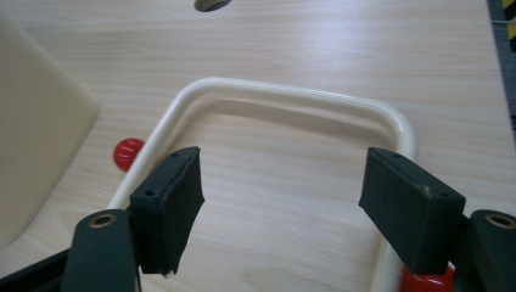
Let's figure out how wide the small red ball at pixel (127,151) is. 1.6 cm
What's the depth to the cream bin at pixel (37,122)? Roughly 19.0 cm from the viewpoint.
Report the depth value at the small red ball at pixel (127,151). 18.1 cm or so.
